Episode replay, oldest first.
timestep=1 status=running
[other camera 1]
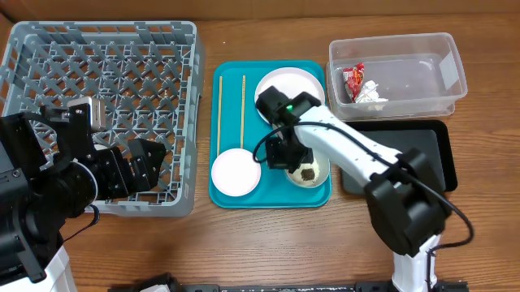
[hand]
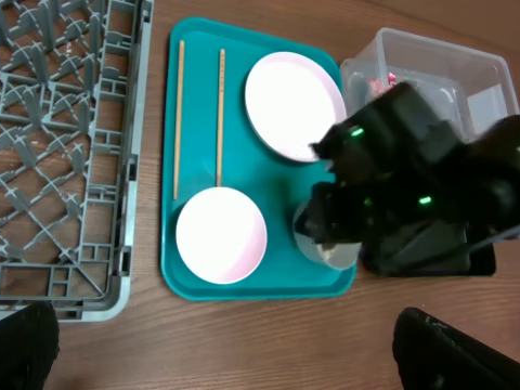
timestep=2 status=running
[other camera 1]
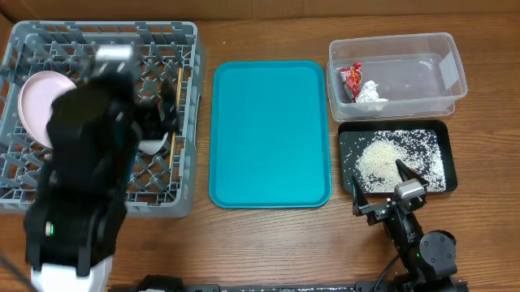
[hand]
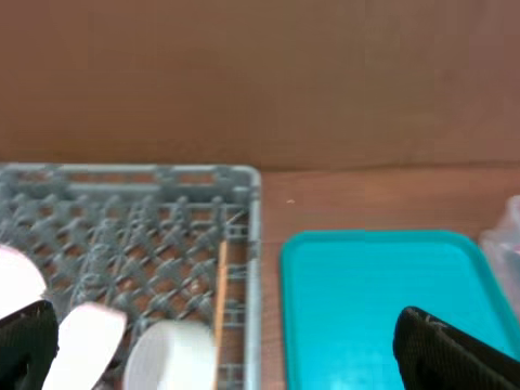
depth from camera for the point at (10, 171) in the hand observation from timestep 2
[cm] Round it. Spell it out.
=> fifty-five centimetres
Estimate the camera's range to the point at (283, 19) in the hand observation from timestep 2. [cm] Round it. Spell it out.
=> forty-seven centimetres
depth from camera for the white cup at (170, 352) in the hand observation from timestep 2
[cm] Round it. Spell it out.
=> thirty-five centimetres
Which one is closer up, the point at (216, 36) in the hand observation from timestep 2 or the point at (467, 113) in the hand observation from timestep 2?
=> the point at (216, 36) in the hand observation from timestep 2
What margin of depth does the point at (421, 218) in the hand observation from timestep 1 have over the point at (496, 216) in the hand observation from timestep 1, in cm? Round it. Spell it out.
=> six centimetres
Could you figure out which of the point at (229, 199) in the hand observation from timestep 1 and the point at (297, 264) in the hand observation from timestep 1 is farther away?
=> the point at (297, 264) in the hand observation from timestep 1
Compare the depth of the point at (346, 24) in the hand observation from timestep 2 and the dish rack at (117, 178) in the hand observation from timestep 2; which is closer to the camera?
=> the point at (346, 24) in the hand observation from timestep 2
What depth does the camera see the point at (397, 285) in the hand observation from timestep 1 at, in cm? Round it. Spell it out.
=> sixty-one centimetres
